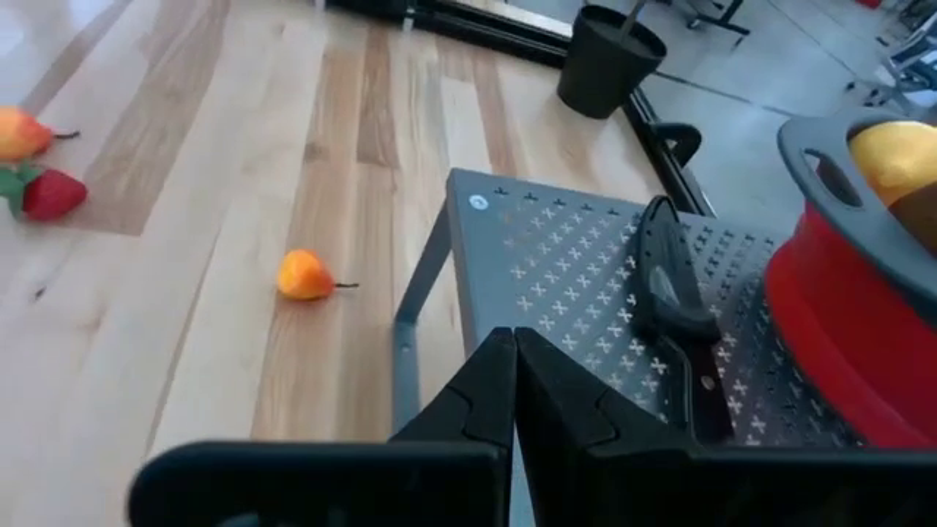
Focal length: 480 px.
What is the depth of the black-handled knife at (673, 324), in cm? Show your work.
Physical size ≈ 3.1 cm
Opposite edges: (641, 336), (709, 311)
Size in pixels = sqrt((709 - 641)^2 + (336 - 311)^2) = 72 px
Distance from the camera = focal length * physical size / size in pixels = 480 * 3.1 / 72 = 20.7 cm
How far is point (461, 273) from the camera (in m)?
0.20
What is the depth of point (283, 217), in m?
0.35
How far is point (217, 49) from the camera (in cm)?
45.2
